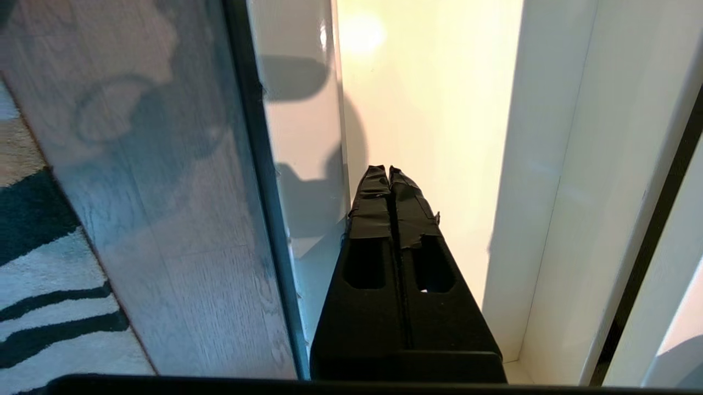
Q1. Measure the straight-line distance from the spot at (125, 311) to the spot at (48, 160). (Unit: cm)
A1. 26.2 centimeters

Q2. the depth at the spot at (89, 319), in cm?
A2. Maybe 55.0 centimeters.

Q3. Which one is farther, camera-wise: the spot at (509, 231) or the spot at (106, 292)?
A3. It would be the spot at (106, 292).

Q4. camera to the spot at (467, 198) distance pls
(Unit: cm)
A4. Approximately 26.9 centimeters.

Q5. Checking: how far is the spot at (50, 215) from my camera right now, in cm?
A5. Maybe 47.1 centimeters.

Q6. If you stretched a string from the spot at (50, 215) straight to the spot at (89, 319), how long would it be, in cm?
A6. Approximately 18.5 centimeters.

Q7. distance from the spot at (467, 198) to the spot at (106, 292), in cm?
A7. They're about 55.9 centimeters apart.

